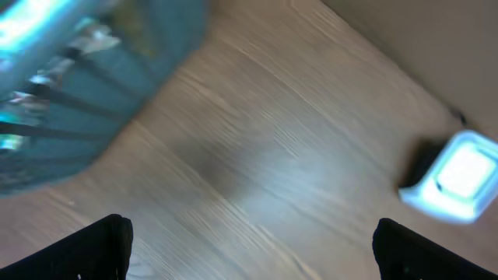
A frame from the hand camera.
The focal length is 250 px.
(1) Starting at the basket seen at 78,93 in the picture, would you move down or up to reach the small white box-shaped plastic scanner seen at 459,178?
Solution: down
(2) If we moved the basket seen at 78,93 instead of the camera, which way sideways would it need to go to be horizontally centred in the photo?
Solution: right
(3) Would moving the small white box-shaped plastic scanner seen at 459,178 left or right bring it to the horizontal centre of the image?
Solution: left
